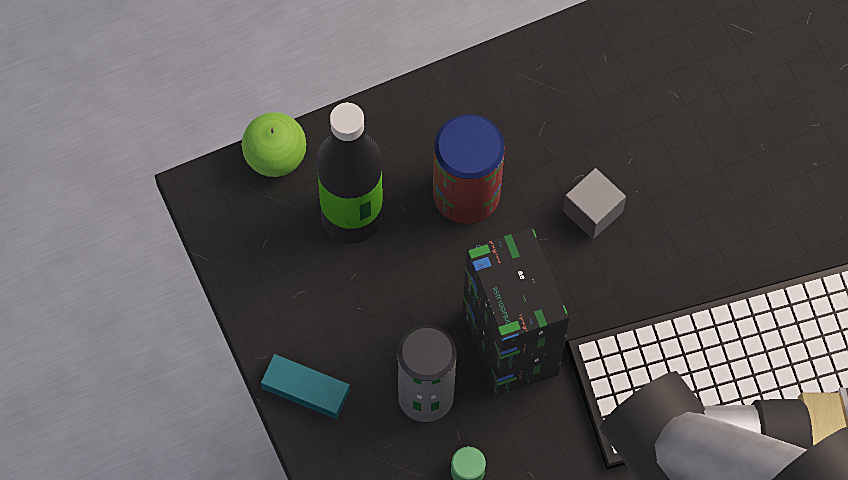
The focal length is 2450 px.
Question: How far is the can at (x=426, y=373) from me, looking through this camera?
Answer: I'd estimate 2.20 m.

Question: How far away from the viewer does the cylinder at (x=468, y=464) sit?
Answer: 2.27 m, roughly.

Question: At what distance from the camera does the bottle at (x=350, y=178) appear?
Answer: 2.24 m from the camera.

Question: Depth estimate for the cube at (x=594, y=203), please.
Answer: Its depth is about 2.36 m.

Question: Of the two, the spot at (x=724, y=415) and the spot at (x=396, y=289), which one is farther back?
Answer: The spot at (x=396, y=289) lies farther out.

